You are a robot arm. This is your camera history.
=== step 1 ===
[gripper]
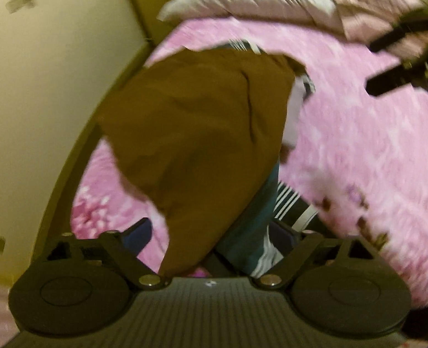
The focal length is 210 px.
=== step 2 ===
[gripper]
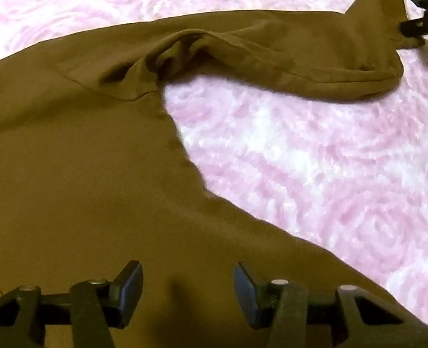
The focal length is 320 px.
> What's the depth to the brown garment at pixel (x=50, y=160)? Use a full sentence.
The brown garment at pixel (x=50, y=160) sits 0.241 m from the camera.
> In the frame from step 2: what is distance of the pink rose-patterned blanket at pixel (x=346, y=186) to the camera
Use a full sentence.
From the look of it, the pink rose-patterned blanket at pixel (x=346, y=186) is 0.239 m from the camera.
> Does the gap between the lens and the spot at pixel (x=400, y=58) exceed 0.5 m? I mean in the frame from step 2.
No.
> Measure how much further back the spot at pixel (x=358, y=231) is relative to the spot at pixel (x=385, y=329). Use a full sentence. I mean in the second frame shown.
With the spot at pixel (x=385, y=329) set to zero depth, the spot at pixel (x=358, y=231) sits at 0.160 m.
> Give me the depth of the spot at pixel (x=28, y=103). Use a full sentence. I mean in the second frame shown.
The range from the camera to the spot at pixel (x=28, y=103) is 0.261 m.
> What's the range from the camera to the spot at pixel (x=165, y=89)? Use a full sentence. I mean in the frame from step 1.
The camera is separated from the spot at pixel (x=165, y=89) by 0.386 m.
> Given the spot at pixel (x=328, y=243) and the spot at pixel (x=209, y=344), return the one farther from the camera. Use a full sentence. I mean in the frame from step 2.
As for the spot at pixel (x=328, y=243) and the spot at pixel (x=209, y=344), the farther away is the spot at pixel (x=328, y=243).
